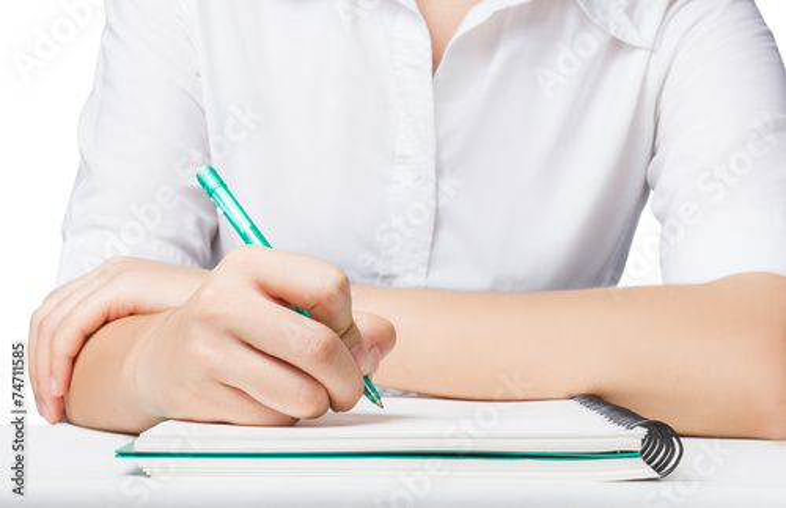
Can you tell how far the notebook is from the camera?
533 millimeters

